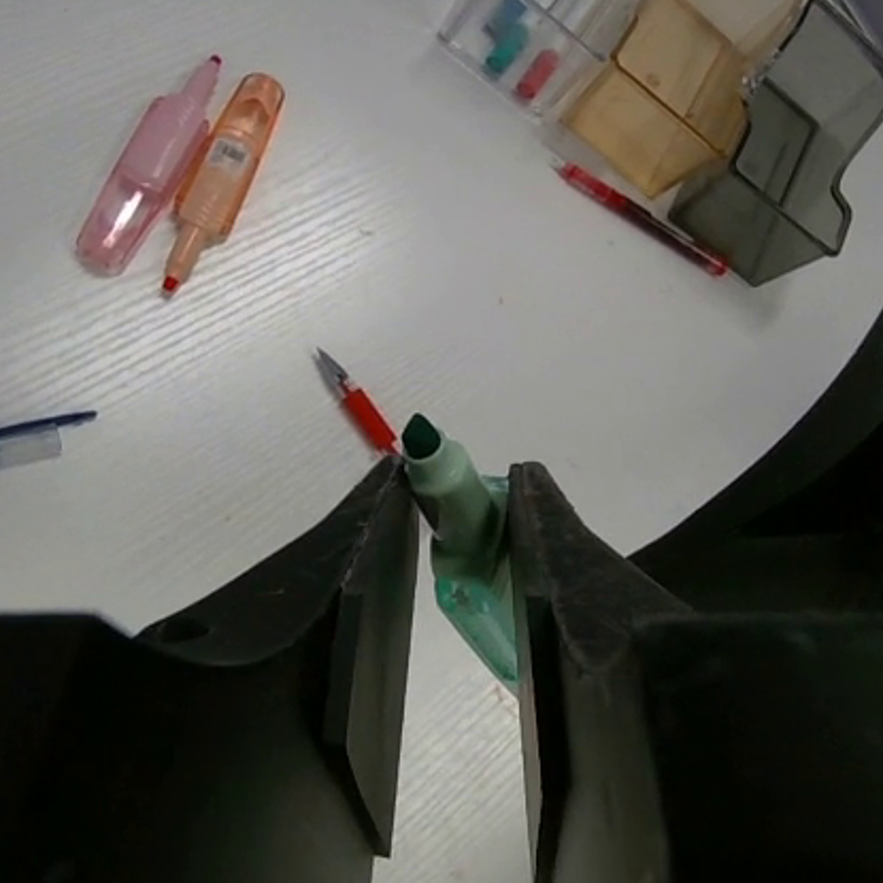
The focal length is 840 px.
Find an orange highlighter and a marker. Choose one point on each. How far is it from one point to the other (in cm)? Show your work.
Orange highlighter: at (207, 207), depth ≈ 36.1 cm
Marker: at (543, 64), depth ≈ 45.4 cm
Difference across the image ≈ 18.0 cm
Depth difference = 45.4 − 36.1 = 9.3 cm
Straight-line distance = √(difference across the image² + depth difference²) = √(18.0² + 9.3²) = 20.3 cm
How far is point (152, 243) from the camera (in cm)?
35.8
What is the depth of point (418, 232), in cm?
41.5
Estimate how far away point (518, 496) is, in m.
0.12
